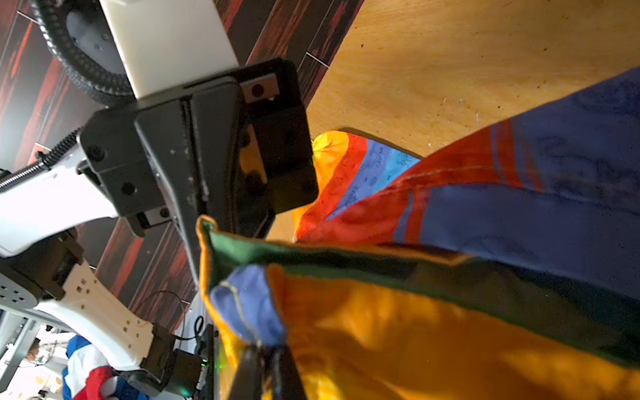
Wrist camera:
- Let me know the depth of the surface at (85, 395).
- The surface at (85, 395) sits about 79.4 cm away.
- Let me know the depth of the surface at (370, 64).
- The surface at (370, 64) sits about 54.5 cm away.
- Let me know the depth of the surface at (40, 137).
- The surface at (40, 137) sits about 62.8 cm away.
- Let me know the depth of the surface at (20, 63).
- The surface at (20, 63) sits about 56.9 cm away.
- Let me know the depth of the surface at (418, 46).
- The surface at (418, 46) sits about 44.9 cm away.
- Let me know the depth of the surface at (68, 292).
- The surface at (68, 292) sits about 38.2 cm away.
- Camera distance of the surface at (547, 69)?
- About 28.5 cm from the camera.
